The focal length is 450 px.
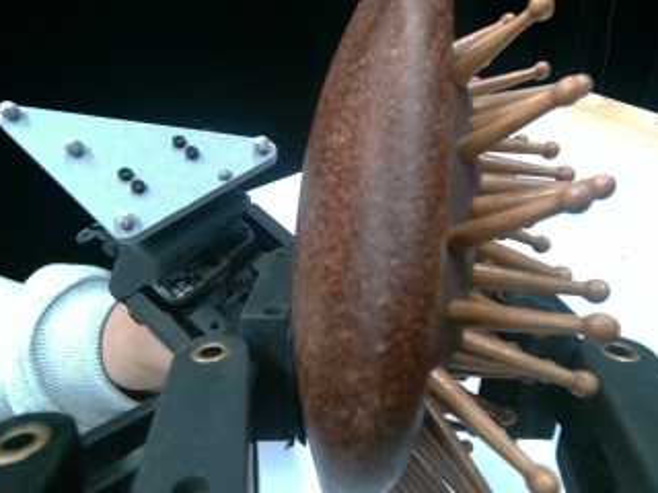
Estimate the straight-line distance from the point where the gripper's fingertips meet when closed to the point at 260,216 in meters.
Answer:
0.105

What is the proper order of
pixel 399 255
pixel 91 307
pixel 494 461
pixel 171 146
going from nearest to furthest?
pixel 399 255
pixel 171 146
pixel 494 461
pixel 91 307

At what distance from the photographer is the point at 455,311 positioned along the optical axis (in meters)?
0.068

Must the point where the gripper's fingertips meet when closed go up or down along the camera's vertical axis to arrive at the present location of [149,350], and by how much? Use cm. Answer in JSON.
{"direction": "down", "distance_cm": 4.6}

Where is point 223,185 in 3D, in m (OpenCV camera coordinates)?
(-0.035, -0.020, 0.152)

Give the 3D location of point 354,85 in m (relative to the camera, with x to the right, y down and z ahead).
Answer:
(0.004, -0.022, 0.061)

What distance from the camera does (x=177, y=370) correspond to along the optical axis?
6.9 cm

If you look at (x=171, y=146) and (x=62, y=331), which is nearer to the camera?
(x=171, y=146)

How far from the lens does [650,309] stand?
0.286 m

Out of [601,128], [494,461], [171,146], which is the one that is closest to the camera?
[171,146]

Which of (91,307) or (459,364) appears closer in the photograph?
(459,364)

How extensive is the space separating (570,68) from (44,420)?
153.0 cm

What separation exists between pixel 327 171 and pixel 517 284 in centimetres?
3.8

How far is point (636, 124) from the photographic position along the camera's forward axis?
0.489 metres

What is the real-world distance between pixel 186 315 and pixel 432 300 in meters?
0.145

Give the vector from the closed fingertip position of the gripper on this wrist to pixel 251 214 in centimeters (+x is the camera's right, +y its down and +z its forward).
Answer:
(-4.8, -2.1, 9.2)

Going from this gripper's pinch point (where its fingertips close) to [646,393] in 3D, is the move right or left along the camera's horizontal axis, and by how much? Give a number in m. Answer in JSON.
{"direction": "right", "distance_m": 0.031}

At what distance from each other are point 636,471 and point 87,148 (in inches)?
6.51

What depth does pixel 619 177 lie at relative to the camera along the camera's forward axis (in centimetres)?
39.8

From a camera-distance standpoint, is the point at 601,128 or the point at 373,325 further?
the point at 601,128

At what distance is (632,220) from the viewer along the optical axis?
0.352 meters

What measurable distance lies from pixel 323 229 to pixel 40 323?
10.13 inches

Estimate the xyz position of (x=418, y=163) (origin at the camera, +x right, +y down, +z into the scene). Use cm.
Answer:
(1.2, -1.1, 5.7)

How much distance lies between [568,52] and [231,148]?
55.32 inches

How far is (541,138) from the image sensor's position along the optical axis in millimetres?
476

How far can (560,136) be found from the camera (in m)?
0.471

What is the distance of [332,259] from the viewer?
0.199 feet
